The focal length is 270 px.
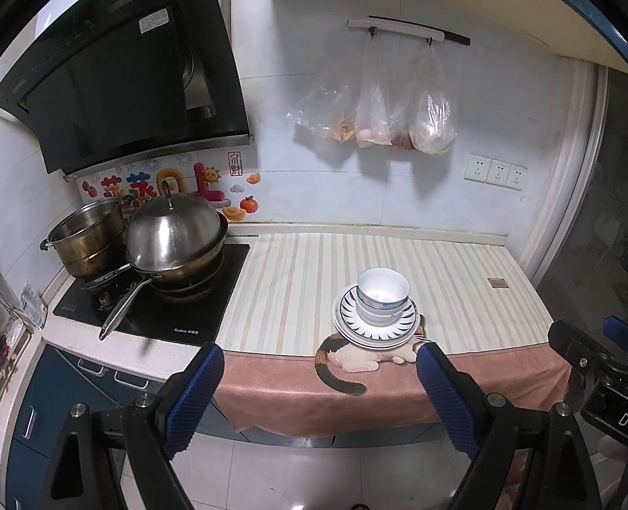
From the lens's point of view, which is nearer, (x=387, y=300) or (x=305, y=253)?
(x=387, y=300)

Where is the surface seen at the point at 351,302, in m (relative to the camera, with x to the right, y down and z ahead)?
(0.089, 0.113, 0.630)

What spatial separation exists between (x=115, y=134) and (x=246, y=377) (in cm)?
65.6

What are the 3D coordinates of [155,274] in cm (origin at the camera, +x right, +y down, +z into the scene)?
(-37.5, 4.1, 54.9)

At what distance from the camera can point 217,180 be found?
80.8 centimetres

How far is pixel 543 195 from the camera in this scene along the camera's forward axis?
0.670 meters

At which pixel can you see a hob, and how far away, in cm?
[152, 301], 65.4 cm

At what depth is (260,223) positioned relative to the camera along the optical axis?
0.906m

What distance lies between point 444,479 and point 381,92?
1496mm

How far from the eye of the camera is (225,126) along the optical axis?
2.036ft

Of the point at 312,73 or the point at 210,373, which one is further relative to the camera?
the point at 312,73

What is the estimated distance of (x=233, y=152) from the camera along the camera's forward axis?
0.748 metres

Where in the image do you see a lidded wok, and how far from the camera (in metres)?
(174,240), 0.569 metres

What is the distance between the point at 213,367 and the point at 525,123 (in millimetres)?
1009

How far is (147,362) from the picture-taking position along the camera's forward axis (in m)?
0.511

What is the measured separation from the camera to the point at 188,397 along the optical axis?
0.077m

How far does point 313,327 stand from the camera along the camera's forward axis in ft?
2.006

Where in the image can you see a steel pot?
[87, 240]

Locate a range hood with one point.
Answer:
(122, 76)

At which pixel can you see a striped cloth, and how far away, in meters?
[300, 279], 0.740 meters

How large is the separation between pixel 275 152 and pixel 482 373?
2.662ft
